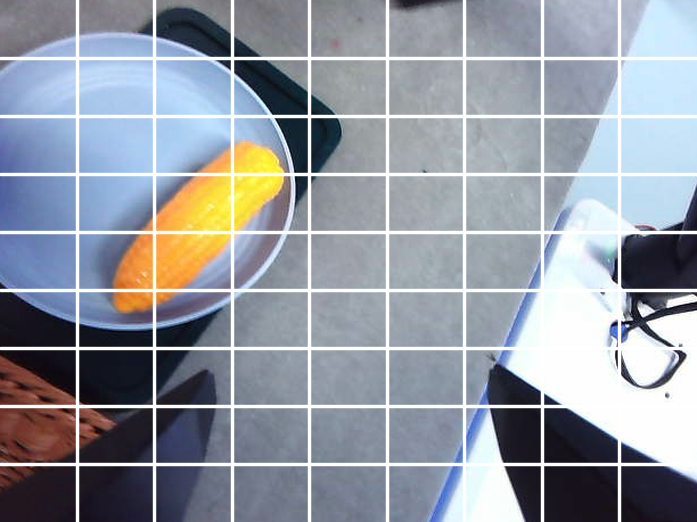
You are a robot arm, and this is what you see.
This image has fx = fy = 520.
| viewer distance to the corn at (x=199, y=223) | 31.9 cm |
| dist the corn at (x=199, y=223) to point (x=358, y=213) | 13.8 cm |
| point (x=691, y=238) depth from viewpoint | 39.5 cm |
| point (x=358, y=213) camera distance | 41.4 cm |
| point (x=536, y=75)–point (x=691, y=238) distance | 22.2 cm |
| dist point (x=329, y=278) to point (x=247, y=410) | 11.1 cm |
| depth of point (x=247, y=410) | 34.8 cm |
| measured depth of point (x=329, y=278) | 39.1 cm |
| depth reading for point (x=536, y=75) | 51.8 cm |
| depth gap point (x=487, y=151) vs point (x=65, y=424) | 20.8 cm |
